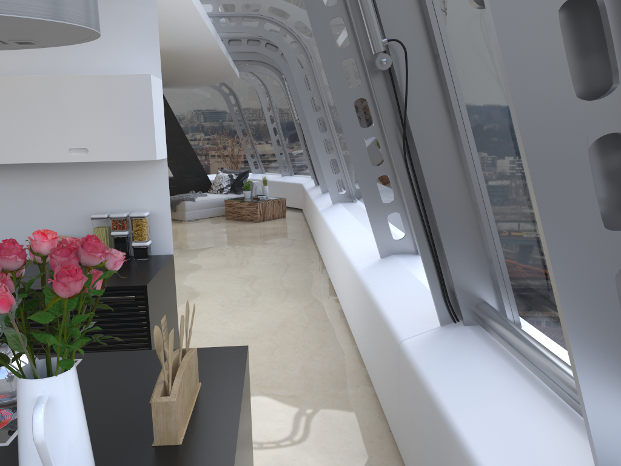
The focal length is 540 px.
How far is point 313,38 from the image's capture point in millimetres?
6215

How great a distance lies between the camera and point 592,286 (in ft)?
4.00

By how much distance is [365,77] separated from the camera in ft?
12.9

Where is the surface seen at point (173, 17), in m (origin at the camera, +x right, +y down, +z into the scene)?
(-1.43, -2.25, 5.62)

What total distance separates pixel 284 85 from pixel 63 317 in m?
9.53

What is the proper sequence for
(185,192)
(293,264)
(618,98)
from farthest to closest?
(185,192), (293,264), (618,98)

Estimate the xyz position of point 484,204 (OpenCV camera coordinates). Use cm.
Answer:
(78, -13, 242)

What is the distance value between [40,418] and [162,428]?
14.5 inches

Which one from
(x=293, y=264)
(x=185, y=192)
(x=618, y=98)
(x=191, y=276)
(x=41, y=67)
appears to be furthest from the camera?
(x=185, y=192)

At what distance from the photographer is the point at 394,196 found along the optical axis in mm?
4086

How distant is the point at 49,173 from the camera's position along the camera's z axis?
11.9ft

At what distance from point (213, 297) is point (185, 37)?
3.32 m

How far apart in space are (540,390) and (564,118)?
1.14m

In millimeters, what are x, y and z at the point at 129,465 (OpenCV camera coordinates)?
(-441, 567, 1311)

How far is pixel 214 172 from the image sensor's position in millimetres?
14102

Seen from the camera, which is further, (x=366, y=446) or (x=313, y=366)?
(x=313, y=366)

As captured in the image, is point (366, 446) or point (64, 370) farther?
point (366, 446)

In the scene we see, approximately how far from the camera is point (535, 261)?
2064 millimetres

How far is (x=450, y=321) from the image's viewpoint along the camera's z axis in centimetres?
265

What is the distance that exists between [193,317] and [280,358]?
2.43 meters

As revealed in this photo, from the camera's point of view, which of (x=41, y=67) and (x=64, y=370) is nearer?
(x=64, y=370)

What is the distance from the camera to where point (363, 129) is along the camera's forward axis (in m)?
3.98

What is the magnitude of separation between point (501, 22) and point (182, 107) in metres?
13.3
